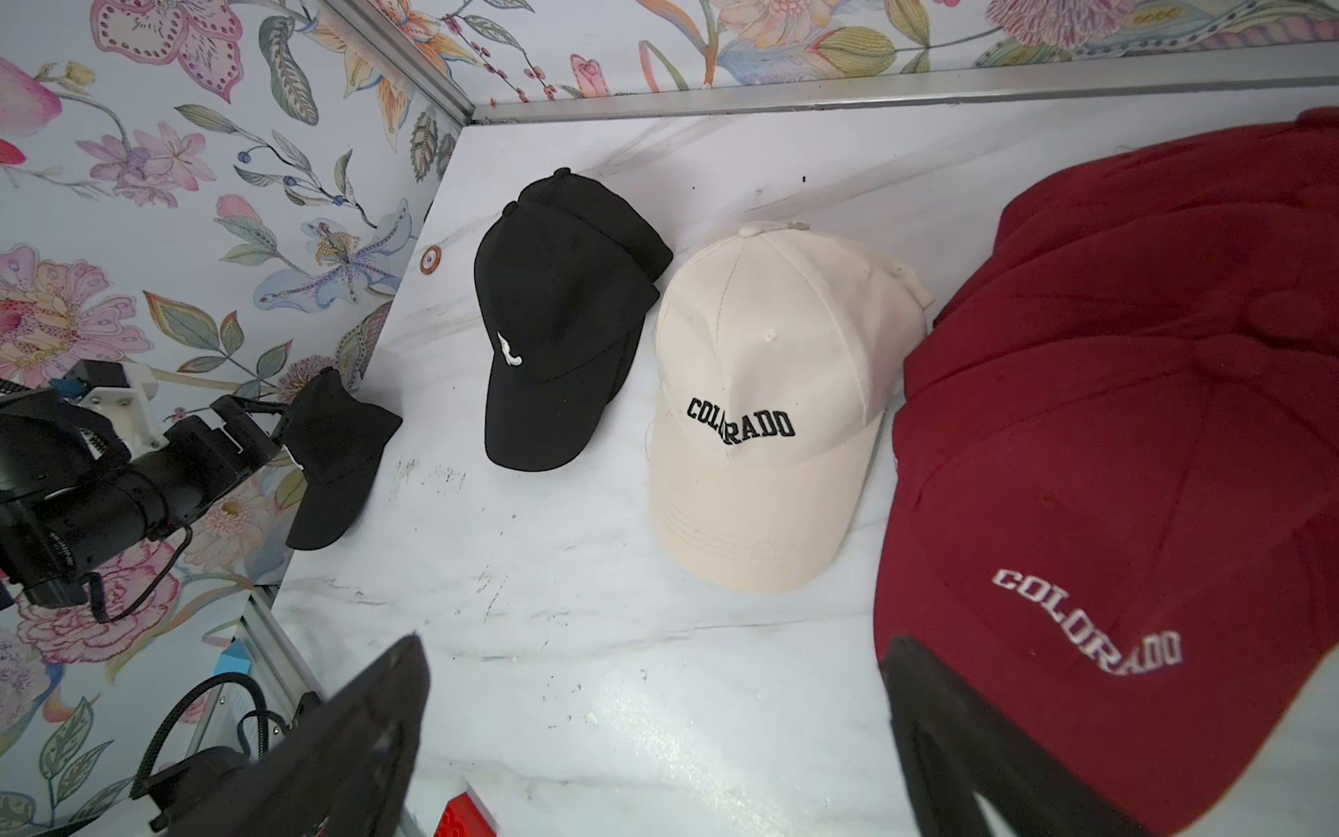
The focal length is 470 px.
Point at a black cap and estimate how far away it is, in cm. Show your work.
Position in the image: (337, 431)
Edges: (286, 543), (352, 398)
Size in the image = sqrt((352 - 286)^2 + (543 - 398)^2) = 159 px
Physical size ≈ 20.3 cm
Depth = focal length * physical size / size in the image = 470 * 20.3 / 159 = 60.0 cm
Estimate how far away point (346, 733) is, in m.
0.072
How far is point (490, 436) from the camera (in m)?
0.487
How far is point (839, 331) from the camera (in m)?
0.259
